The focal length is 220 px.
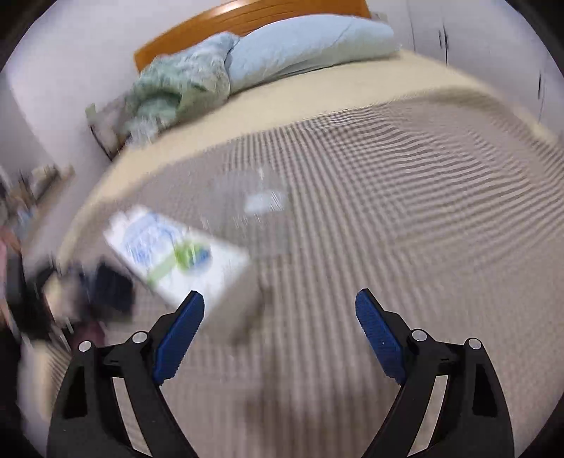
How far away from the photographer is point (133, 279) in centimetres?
27.2

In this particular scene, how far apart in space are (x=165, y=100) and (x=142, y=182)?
456 millimetres

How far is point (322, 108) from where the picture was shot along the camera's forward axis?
43.4cm

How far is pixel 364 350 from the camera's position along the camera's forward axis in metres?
0.15

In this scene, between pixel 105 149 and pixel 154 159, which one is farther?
pixel 105 149

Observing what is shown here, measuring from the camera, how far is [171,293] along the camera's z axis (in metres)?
0.15

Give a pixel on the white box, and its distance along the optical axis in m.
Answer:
(176, 254), 0.179 m

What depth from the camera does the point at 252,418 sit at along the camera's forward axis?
13.8 cm

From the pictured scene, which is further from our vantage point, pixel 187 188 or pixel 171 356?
pixel 187 188

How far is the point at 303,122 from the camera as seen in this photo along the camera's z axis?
1.333 feet

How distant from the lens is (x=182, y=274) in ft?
0.54

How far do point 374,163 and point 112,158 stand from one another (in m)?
1.83

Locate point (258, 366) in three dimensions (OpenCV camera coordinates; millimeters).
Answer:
(-19, 119, 169)

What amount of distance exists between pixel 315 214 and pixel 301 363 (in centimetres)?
16.4

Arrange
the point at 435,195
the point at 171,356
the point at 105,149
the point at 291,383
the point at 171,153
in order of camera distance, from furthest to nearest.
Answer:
the point at 105,149 > the point at 171,153 > the point at 435,195 > the point at 291,383 > the point at 171,356

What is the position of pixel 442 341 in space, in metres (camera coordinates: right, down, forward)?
(0.141, 0.093, 0.132)

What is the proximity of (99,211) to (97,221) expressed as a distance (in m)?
0.03

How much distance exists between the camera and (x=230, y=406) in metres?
0.15
